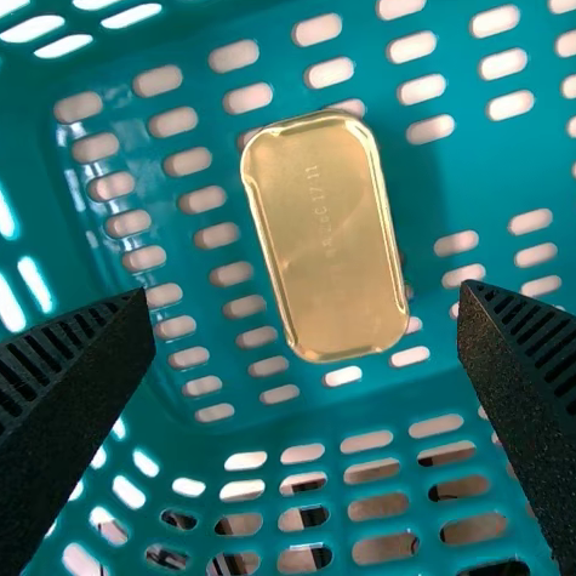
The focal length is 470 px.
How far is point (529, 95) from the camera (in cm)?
20.4
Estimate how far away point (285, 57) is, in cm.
19.5
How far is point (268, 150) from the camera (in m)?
0.16
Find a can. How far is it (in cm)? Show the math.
Pixel: (326, 235)
Endpoints: (298, 117), (357, 356)
Size in pixels = sqrt((357 - 298)^2 + (356 - 117)^2) = 246 px
True size: about 9.1 cm
Distance from the camera = focal length * true size / size in pixels = 470 * 9.1 / 246 = 17.4 cm
